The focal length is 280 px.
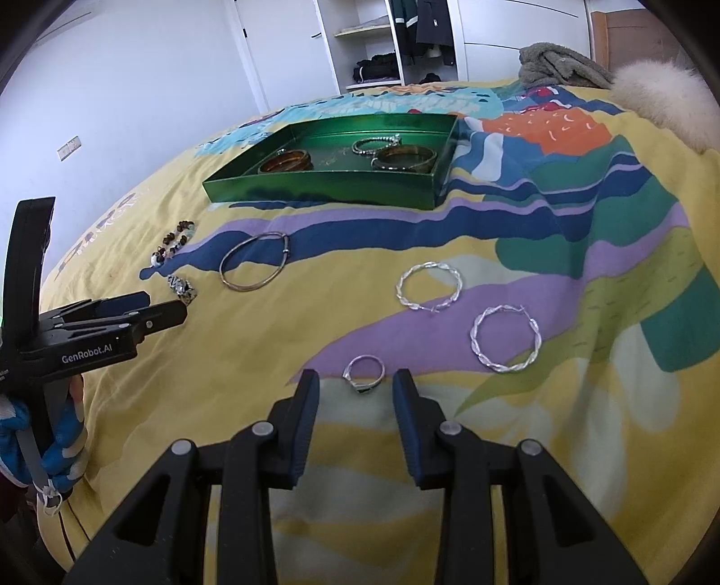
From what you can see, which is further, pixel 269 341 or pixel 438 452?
pixel 269 341

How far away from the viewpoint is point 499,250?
16.1 centimetres

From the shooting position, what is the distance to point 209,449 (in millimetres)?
66

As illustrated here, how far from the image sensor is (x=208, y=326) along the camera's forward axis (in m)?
0.182

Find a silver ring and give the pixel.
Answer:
(364, 373)

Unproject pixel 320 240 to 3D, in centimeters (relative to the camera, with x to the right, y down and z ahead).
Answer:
(-2.8, -4.9, 21.5)

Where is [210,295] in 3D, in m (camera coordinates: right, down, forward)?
(-0.120, -0.006, 0.206)

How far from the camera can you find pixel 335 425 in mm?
116

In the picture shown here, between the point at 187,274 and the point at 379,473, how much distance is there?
24.0 cm

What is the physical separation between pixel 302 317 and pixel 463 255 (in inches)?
4.31

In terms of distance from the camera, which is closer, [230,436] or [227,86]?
[230,436]

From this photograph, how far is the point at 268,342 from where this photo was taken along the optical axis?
16.0 cm

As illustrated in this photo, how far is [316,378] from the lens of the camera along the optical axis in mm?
108

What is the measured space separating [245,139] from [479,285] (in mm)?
683

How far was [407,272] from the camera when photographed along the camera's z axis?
0.171 meters

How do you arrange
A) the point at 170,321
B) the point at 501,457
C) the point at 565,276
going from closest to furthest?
the point at 501,457 → the point at 565,276 → the point at 170,321

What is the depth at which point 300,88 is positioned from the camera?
180.9 cm

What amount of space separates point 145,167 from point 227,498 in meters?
2.158
